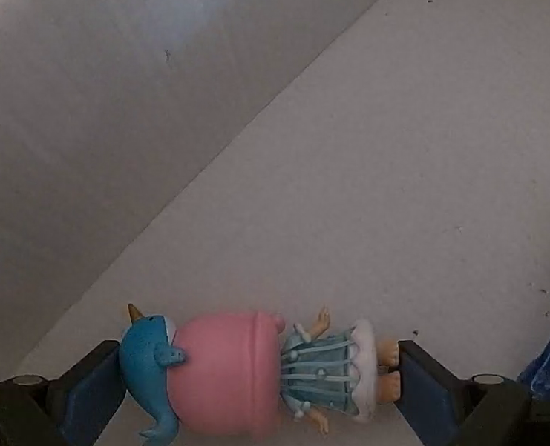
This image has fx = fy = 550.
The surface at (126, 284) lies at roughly 7.3 inches from the camera.
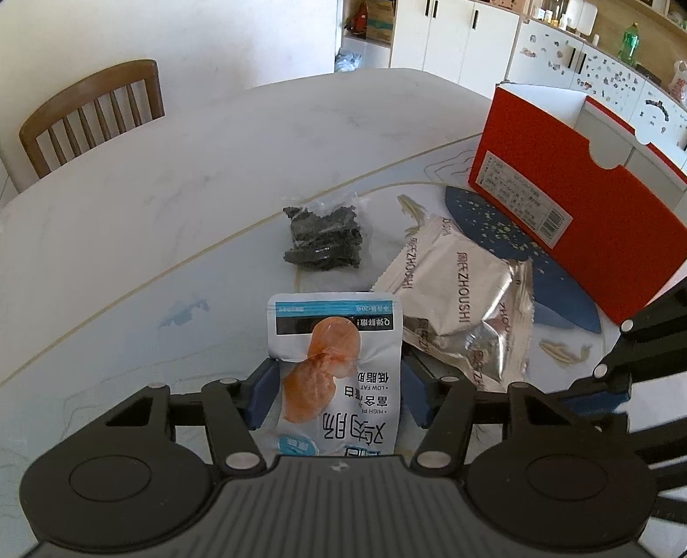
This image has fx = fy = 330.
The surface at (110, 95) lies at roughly 22.2 inches from the camera.
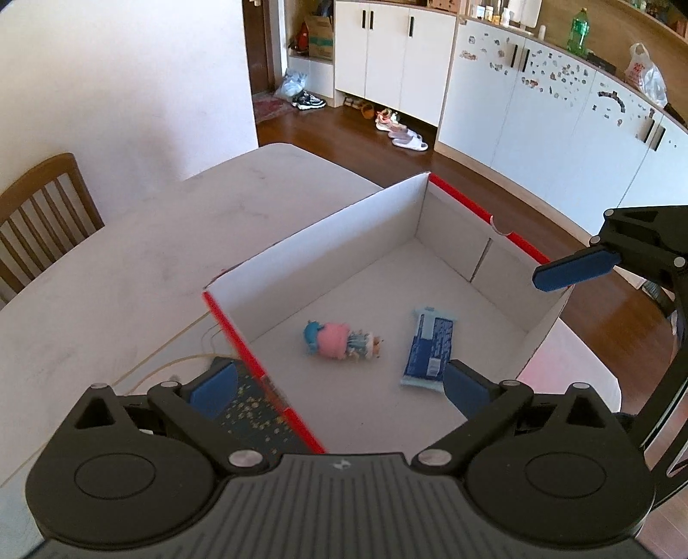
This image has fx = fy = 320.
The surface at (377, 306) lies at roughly 13.9 inches from the camera.
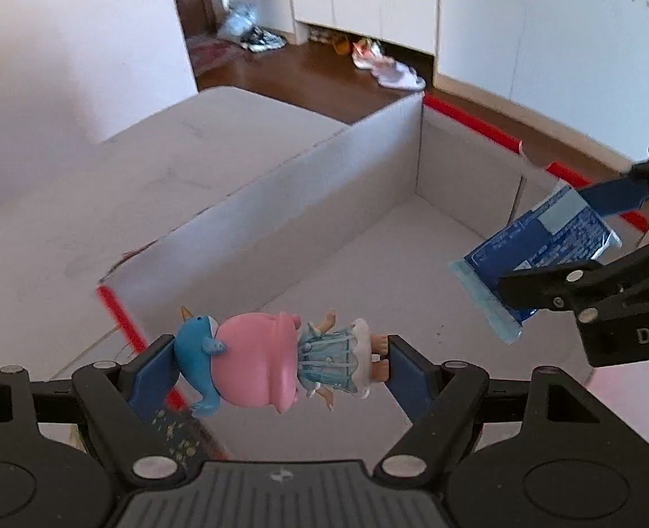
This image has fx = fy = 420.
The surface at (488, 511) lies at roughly 2.0 inches from the camera.
